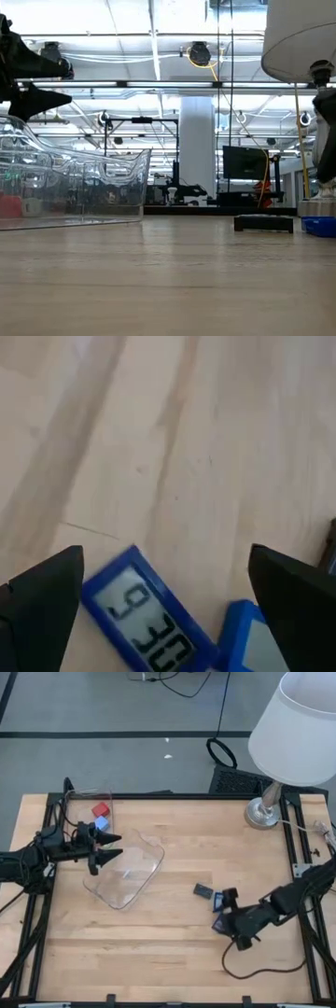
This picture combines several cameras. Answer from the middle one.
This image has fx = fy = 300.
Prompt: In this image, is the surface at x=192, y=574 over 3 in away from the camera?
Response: yes

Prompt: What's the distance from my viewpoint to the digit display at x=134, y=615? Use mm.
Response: 135 mm

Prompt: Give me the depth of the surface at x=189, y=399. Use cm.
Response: 19.6 cm

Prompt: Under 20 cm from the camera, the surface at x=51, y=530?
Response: yes

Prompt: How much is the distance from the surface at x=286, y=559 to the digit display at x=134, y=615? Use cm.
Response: 7.4 cm

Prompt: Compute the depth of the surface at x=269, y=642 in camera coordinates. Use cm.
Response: 14.4 cm

